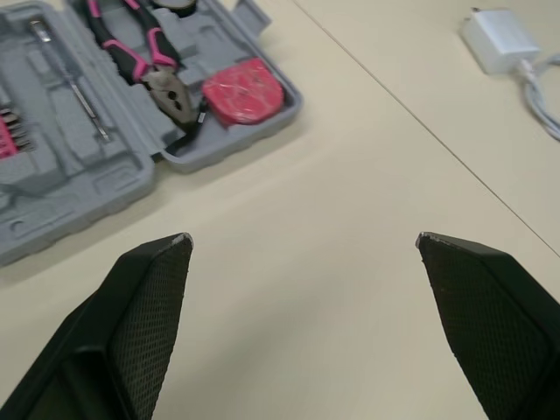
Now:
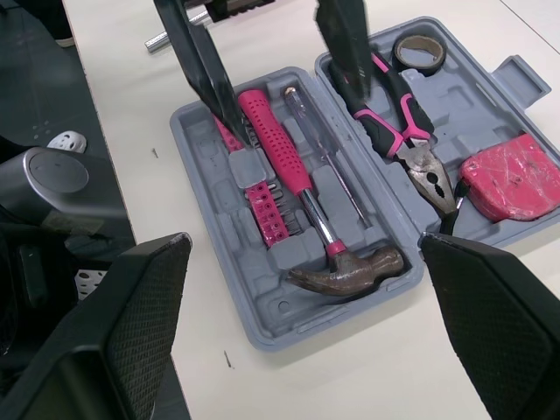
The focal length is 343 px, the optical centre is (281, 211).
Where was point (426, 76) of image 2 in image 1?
[181, 17]
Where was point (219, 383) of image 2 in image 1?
out of view
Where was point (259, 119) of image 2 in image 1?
out of view
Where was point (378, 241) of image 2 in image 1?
[118, 153]
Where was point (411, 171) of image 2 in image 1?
[153, 91]
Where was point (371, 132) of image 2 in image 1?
[117, 60]
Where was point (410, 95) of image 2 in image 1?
[159, 29]
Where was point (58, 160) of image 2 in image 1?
out of view
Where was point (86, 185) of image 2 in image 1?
out of view
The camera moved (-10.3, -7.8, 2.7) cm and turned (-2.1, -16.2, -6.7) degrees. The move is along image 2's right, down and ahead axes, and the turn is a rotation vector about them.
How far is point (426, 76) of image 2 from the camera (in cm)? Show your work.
In image 1: (181, 17)
Lens distortion: small
Corrected for the turn = (181, 17) rotated by (2.1, 16.2, 6.7) degrees = (303, 2)
Shift in x = 303 − 426 = -123 px
Pixels from centre = 303 − 281 = 22 px
Depth = (focal length × move right − pixels from centre × move ahead) / shift = (343 × (-10.3) − 22 × 2.7) / (-123) = (-3532.9 − 59.4) / (-123) = -3592.3 / (-123) = 29.2 cm
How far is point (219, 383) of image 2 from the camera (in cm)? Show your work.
In image 1: out of view, so can't triangulate
Estimated depth ≈ 21.5 cm
